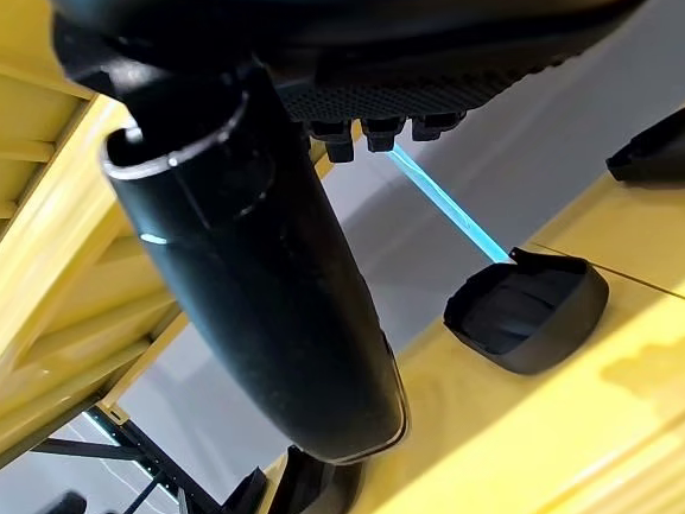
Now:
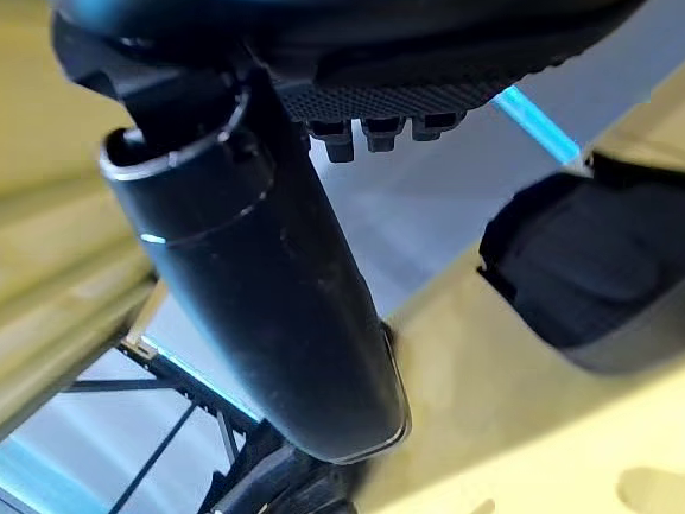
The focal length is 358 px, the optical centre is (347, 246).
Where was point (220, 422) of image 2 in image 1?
[181, 501]
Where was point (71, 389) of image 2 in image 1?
[38, 448]
